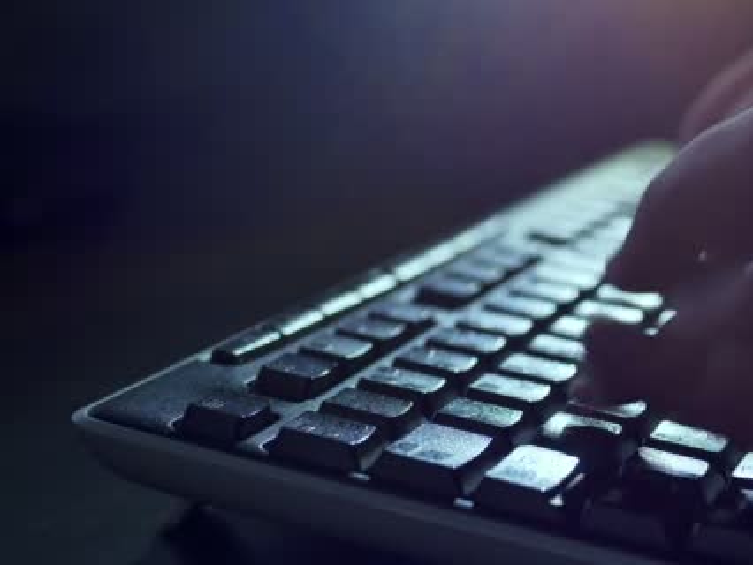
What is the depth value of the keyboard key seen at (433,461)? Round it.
roughly 31 cm
